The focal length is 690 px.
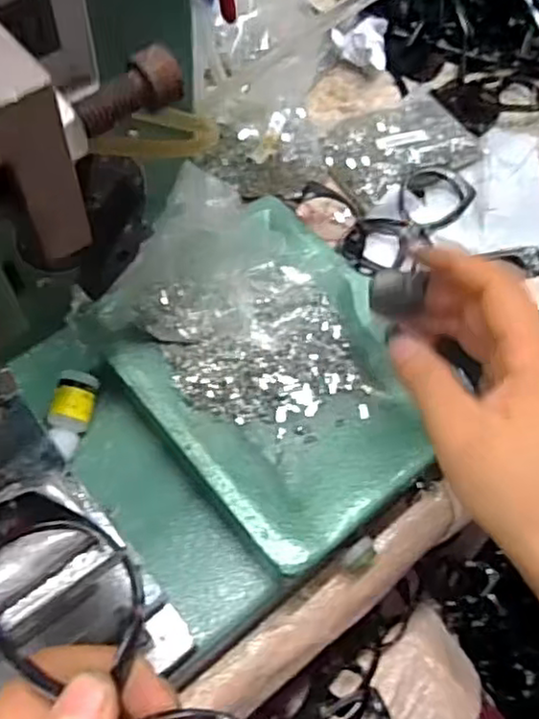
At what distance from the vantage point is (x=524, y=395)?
11.66 inches

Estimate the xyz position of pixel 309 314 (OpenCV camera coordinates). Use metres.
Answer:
(0.023, -0.026, 0.413)

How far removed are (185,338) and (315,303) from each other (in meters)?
0.081

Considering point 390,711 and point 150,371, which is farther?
point 390,711

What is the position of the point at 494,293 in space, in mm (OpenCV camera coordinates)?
(98, -29, 310)

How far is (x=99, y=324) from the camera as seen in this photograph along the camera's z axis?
39.9 cm

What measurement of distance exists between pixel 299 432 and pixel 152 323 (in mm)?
106

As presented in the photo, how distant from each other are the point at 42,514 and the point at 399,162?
1.432ft

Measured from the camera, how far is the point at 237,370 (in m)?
0.391

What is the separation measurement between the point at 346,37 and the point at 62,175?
0.556m

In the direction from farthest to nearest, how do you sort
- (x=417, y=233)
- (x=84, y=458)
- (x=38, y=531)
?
1. (x=417, y=233)
2. (x=84, y=458)
3. (x=38, y=531)

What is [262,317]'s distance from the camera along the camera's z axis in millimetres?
406

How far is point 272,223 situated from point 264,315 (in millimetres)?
71

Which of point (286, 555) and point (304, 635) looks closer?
point (286, 555)

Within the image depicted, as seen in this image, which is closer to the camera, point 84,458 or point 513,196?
point 84,458

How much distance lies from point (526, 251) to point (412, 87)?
21.4 centimetres

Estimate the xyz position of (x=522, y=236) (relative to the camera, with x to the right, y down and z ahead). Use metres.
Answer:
(0.193, -0.094, 0.545)

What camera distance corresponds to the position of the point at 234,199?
44.0 cm

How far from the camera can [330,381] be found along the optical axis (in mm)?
400

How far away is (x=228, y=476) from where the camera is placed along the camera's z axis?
35.6 centimetres

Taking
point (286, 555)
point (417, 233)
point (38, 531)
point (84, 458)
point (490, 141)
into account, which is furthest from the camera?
point (490, 141)

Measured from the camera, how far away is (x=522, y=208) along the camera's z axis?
0.562m

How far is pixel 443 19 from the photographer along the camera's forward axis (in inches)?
26.59
